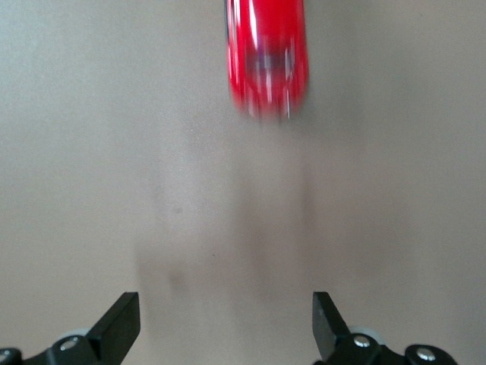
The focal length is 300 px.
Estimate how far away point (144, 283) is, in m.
0.193
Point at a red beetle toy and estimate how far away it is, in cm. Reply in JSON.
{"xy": [266, 30], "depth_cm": 14.5}
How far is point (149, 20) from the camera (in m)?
0.178
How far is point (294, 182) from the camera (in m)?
0.186
